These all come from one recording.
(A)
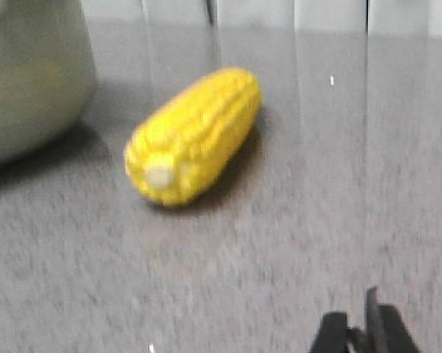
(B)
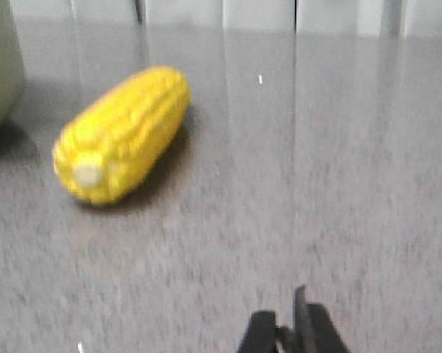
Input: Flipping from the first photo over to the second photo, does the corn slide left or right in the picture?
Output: left
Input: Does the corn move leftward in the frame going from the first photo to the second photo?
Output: yes
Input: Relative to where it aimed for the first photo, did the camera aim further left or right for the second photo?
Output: right
